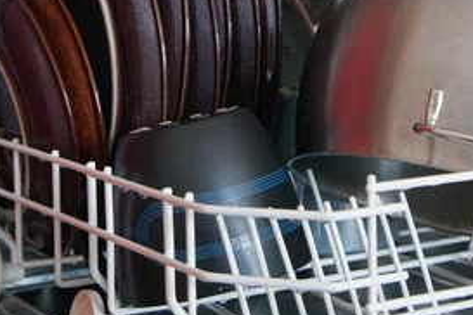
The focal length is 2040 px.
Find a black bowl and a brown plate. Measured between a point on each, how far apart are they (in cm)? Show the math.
Black bowl: pixel (213, 182), depth ≈ 119.8 cm
Brown plate: pixel (14, 90), depth ≈ 129.9 cm
Difference in the image plane ≈ 13.8 cm
Depth difference = 129.9 - 119.8 = 10.1 cm
Total distance = √(difference in the image plane² + depth difference²) = √(13.8² + 10.1²) = 17.1 cm
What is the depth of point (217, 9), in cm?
130.9
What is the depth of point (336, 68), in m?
1.22
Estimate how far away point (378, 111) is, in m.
1.17
